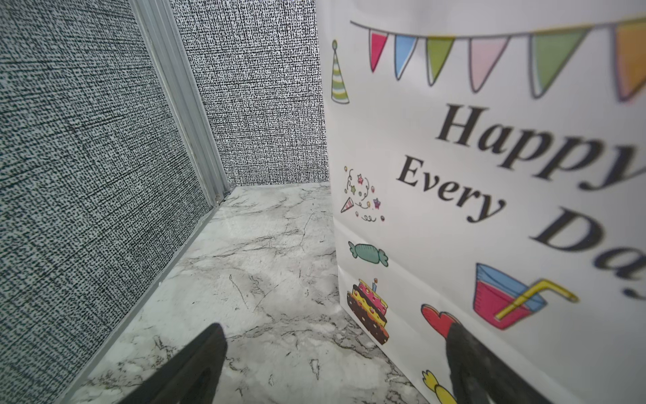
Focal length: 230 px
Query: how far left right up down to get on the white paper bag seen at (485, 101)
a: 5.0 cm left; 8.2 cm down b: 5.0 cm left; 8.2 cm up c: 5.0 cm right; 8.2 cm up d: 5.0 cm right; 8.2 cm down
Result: c
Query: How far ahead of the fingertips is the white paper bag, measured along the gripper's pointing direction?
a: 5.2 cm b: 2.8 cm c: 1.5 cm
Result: c
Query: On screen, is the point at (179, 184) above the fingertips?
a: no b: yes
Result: b
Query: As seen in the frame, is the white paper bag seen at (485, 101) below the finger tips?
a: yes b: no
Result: b
